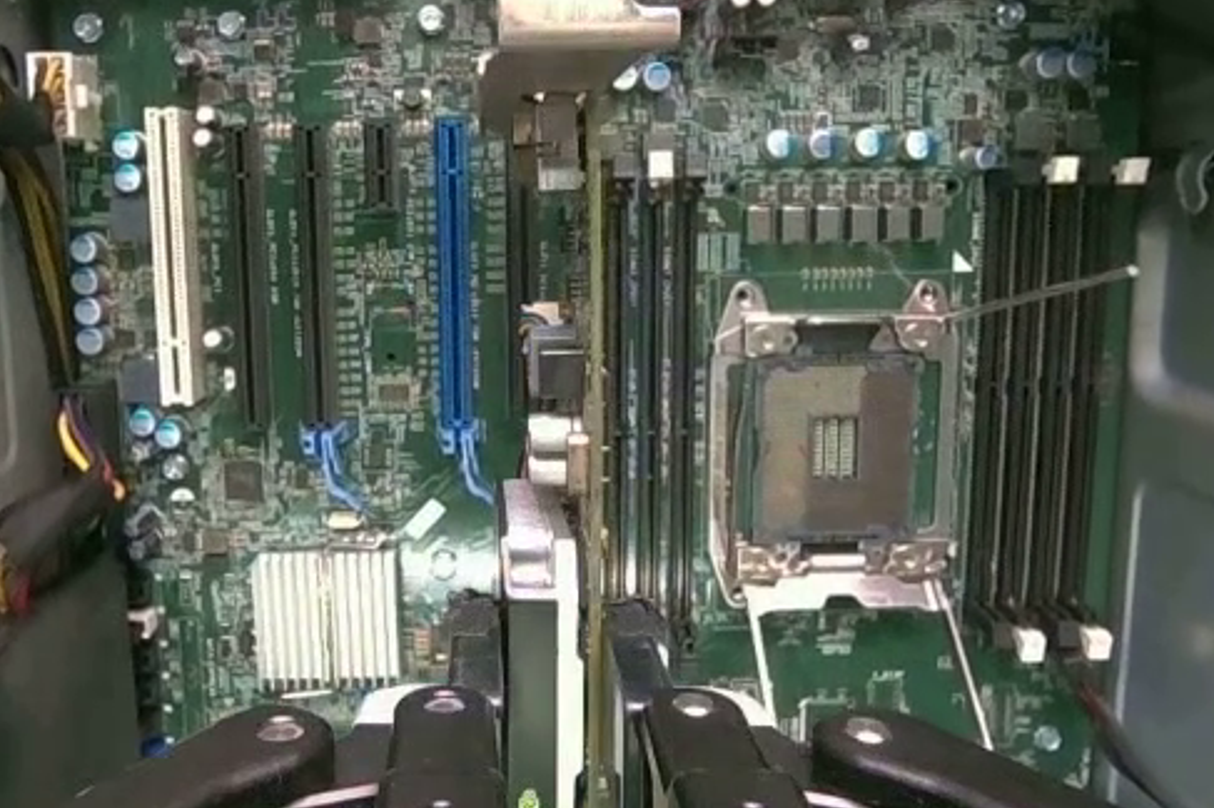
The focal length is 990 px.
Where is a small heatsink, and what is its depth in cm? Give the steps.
Pixel: (325, 614)
Edge pixels: (253, 620), (398, 617)
Apparent span = sqrt((398 - 253)**2 + (620 - 617)**2) = 145 px
Real span ~ 4.5 cm
Distance = focal length * real span / apparent span = 990 * 4.5 / 145 = 30.7 cm
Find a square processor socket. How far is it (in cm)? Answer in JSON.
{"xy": [833, 442], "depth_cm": 30.4}
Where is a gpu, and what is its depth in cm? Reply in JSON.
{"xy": [552, 547], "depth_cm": 14.6}
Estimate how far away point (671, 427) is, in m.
0.30
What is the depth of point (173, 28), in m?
0.29
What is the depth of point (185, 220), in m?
0.29
